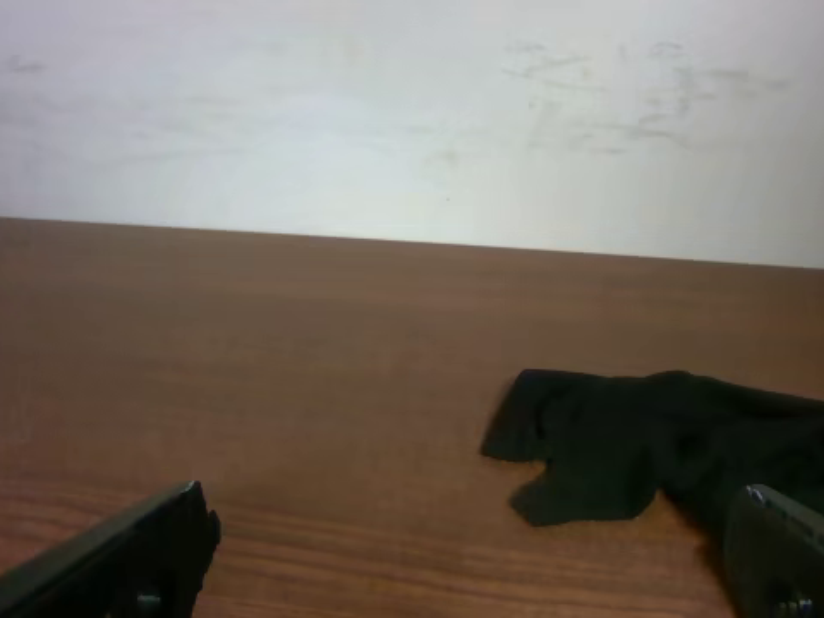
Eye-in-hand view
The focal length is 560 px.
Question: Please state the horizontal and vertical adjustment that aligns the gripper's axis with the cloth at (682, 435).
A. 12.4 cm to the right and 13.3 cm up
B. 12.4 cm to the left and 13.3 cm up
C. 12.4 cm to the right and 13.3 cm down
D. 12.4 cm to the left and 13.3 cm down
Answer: C

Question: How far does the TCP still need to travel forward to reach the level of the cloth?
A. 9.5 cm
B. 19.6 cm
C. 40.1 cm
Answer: B

